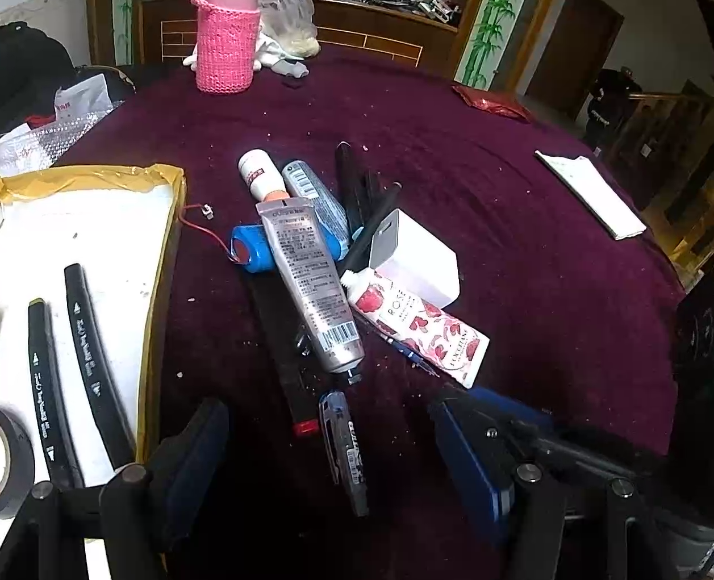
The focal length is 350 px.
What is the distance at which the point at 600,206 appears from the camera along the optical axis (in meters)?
0.433

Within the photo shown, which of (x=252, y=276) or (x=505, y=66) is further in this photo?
(x=505, y=66)

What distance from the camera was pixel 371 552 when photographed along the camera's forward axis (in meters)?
0.131

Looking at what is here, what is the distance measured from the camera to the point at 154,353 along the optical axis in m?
0.137

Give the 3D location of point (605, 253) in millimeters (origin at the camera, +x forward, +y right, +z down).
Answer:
(360, 316, -50)

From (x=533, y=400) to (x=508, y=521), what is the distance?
0.169 m

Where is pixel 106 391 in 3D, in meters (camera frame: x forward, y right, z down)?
(0.131, -0.119, 0.047)

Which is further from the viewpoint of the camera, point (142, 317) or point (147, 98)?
point (147, 98)

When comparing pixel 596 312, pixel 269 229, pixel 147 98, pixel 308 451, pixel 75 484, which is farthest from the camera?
pixel 147 98

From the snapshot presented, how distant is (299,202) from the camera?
19.9 centimetres

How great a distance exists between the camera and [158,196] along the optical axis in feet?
0.691

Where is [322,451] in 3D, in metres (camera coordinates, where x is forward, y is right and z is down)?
(0.158, -0.016, 0.080)

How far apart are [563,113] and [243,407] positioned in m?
5.071

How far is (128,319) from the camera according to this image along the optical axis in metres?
0.164

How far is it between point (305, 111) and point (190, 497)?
408 millimetres

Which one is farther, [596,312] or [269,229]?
[596,312]

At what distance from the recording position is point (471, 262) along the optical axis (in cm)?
27.4

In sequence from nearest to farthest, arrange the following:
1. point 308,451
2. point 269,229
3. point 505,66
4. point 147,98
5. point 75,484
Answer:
1. point 75,484
2. point 308,451
3. point 269,229
4. point 147,98
5. point 505,66

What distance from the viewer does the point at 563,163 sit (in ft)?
1.607

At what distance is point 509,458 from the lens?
0.261 ft

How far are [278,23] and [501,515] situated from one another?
0.630 meters

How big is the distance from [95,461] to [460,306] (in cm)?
24.2
